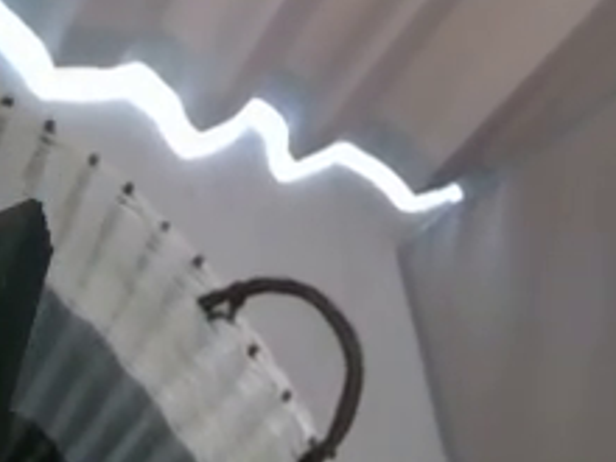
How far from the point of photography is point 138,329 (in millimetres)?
719

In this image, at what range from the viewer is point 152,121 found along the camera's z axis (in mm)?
1337

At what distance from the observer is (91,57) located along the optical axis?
1.26m

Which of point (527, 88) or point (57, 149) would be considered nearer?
point (57, 149)

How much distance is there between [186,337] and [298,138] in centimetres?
78.2

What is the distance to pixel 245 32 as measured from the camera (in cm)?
123.6

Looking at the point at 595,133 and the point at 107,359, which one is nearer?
the point at 107,359

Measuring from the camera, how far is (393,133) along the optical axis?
1.42 metres

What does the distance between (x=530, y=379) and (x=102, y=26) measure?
751 millimetres

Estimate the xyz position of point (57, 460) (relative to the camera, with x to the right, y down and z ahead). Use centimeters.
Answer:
(-23.0, 21.0, 83.4)

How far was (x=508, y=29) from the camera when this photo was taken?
4.132 ft

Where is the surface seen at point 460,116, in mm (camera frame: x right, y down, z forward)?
(227, -173, 1373)

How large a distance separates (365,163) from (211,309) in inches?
33.71

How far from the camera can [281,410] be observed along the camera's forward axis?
0.63 m

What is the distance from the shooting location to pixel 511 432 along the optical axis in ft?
4.10

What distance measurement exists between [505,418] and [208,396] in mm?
685

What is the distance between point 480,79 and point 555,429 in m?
0.50

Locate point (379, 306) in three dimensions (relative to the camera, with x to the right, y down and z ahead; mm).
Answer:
(109, 116, 1420)

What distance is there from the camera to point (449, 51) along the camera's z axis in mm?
1291

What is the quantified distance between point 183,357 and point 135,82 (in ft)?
2.34
